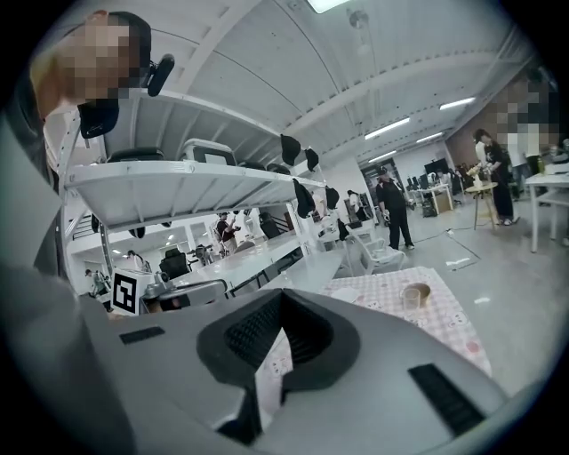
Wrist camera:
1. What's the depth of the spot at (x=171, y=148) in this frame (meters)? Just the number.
0.666
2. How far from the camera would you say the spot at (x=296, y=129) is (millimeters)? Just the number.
2174
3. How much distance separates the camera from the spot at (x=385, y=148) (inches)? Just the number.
154.7
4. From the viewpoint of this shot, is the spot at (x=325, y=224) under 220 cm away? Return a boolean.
true
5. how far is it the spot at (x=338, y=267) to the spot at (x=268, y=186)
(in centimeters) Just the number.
94.2
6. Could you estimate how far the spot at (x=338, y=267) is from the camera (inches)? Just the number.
46.1
